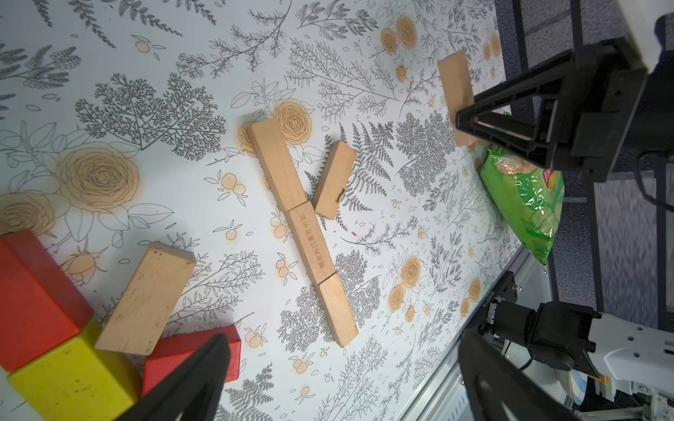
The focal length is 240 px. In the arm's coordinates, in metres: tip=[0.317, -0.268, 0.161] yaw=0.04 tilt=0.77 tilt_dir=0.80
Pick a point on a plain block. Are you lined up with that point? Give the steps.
Plain block: at (145, 298)
Going straight down, the gripper lands at: (249, 275)
Gap right in the image ≈ -0.070 m
Gap up in the image ≈ 0.001 m
Image right, in the arm's axes = (cos(yaw), sin(yaw)) = (cos(0.04), sin(0.04)) = (0.999, 0.040)
Image up, in the arm's axes = (-sin(yaw), cos(yaw)) = (-0.040, 0.999)
Move = gap right × image right + gap up × image up = -0.070 × (0.999, 0.040) + 0.001 × (-0.040, 0.999) = (-0.070, -0.002) m
New position = tip + move = (0.317, -0.268) + (-0.070, -0.002) = (0.247, -0.270) m
Distance to move = √((-0.070)² + (-0.002)²) = 0.070 m
Lined up (within 0.02 m)? 0.070 ≥ 0.02, so no
